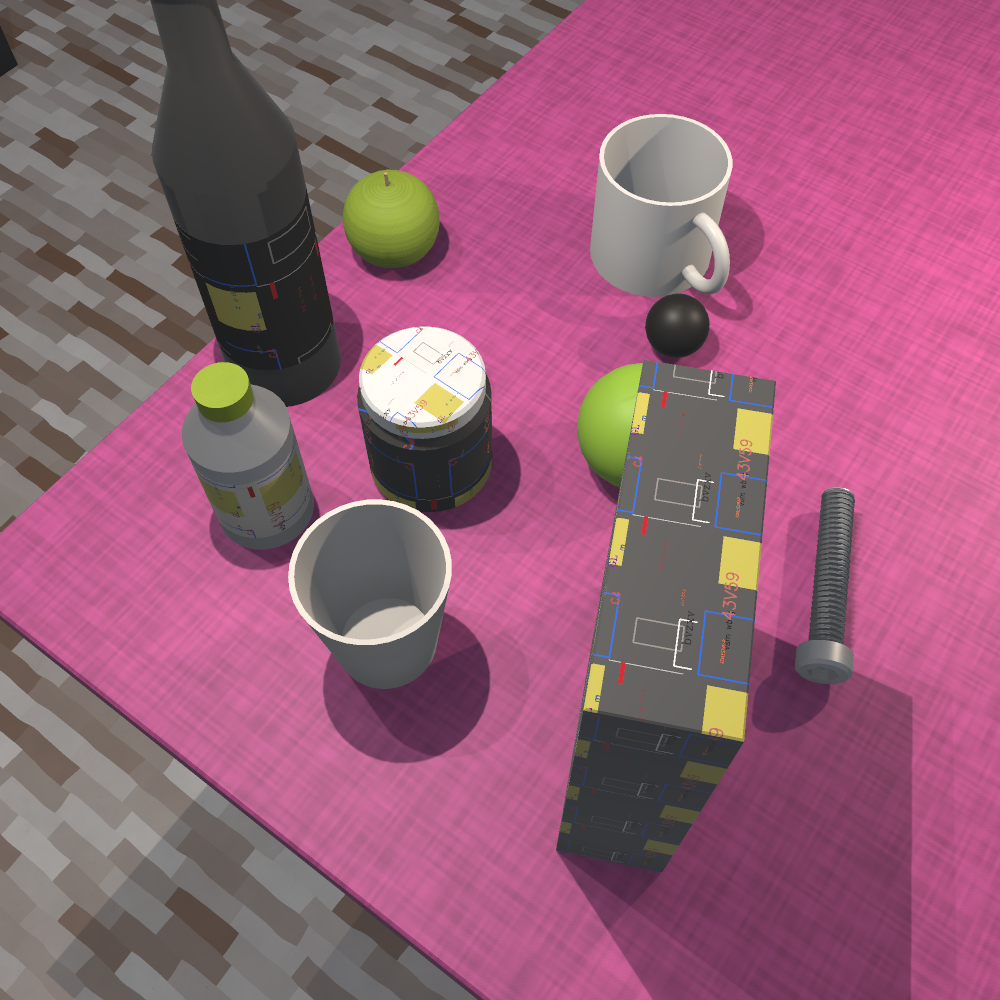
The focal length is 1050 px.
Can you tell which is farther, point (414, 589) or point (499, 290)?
point (499, 290)

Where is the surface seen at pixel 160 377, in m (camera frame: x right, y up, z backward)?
(-0.545, 0.197, -1.693)

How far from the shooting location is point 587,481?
672 mm

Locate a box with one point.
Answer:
[672,617]

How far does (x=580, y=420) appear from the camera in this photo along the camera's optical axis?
2.100 feet

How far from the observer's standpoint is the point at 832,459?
0.68 m

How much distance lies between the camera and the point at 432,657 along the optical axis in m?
0.60

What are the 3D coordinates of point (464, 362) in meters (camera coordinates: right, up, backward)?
(-0.020, 0.078, -0.601)

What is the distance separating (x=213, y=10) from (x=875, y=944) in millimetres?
556

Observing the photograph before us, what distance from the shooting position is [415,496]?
638mm

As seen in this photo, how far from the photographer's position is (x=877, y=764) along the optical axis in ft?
1.90

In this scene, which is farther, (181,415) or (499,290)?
(499,290)

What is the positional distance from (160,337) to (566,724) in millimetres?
1350

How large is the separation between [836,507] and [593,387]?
16.3 centimetres

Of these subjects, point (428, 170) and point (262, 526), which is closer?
point (262, 526)

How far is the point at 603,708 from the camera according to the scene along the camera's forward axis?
0.37 m

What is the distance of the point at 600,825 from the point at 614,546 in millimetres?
163

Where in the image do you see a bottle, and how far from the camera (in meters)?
(247,458), 0.569 meters

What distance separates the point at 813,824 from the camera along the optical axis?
0.56 meters
